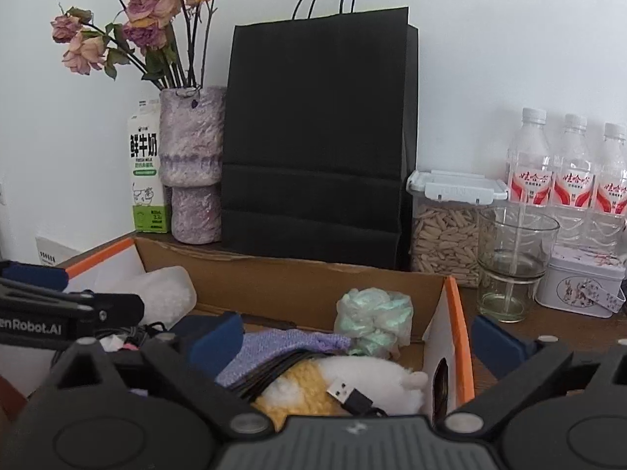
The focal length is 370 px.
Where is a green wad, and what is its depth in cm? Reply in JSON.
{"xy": [374, 315], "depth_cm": 27.1}
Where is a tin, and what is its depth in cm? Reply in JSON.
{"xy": [576, 287], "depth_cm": 36.7}
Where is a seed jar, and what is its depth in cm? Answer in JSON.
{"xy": [448, 224], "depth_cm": 41.9}
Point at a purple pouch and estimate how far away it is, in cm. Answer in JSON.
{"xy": [283, 344], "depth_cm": 20.4}
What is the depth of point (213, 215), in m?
0.542
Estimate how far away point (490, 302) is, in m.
0.369
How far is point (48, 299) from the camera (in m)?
0.116
